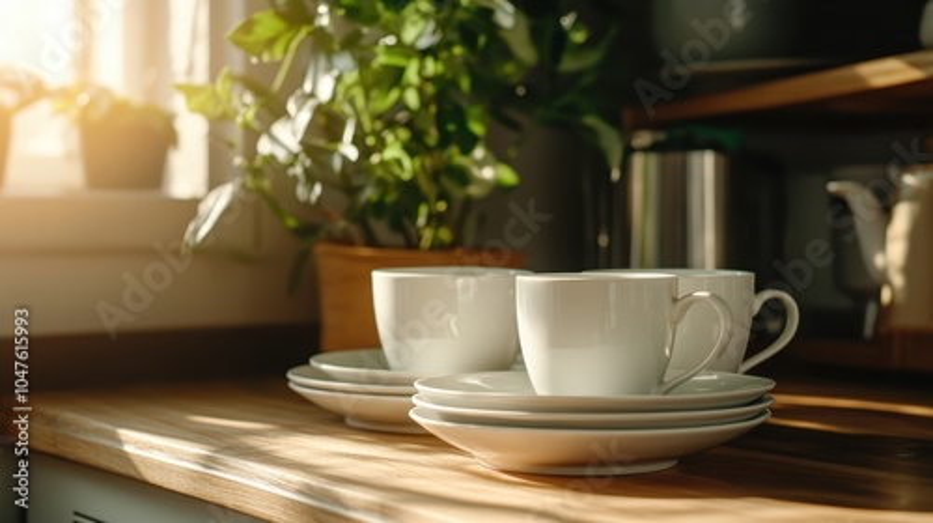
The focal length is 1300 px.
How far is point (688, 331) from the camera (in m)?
0.959
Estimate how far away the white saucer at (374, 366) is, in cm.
103.8
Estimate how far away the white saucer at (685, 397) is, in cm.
79.9
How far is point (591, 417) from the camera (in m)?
0.764
